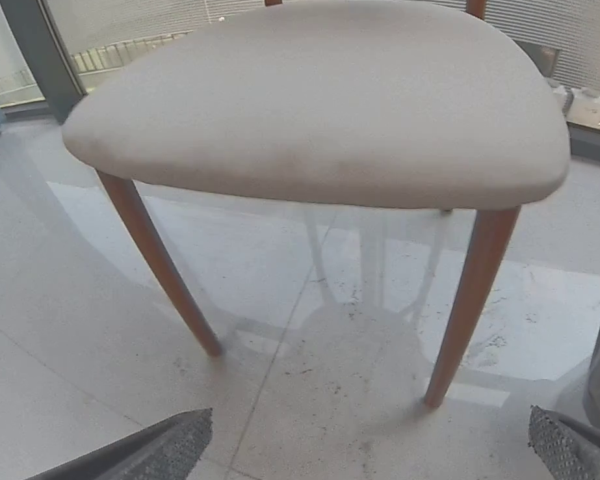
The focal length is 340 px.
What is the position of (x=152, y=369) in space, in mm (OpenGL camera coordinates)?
(-278, -234, -585)

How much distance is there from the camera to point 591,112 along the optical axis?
0.729 m

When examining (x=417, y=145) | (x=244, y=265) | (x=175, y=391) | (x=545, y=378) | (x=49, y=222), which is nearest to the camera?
(x=417, y=145)

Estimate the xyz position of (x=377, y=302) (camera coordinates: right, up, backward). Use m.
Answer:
(0.138, -0.112, -0.591)

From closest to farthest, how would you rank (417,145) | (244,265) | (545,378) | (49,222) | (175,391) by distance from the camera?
(417,145) < (545,378) < (175,391) < (244,265) < (49,222)

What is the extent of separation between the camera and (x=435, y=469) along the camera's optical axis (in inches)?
15.40

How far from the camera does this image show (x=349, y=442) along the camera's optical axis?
44.5cm

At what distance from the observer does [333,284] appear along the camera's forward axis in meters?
0.633

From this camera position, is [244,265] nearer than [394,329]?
No

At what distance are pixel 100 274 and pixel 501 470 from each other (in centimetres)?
90.4

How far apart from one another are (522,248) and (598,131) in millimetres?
560

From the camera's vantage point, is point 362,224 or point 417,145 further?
point 362,224

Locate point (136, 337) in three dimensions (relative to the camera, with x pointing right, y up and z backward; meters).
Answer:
(-0.329, -0.188, -0.638)

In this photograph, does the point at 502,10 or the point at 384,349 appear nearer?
the point at 384,349

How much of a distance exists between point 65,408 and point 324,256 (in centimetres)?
60.1

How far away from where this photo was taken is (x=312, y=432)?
0.466m

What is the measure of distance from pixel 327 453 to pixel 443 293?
0.341 meters

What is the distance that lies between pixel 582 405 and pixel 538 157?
49.3 cm

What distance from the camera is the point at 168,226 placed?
838 mm

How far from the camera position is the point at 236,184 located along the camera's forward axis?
0.639 ft

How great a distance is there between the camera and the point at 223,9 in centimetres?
105.0

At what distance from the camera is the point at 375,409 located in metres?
0.469

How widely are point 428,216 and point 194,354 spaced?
1.822ft
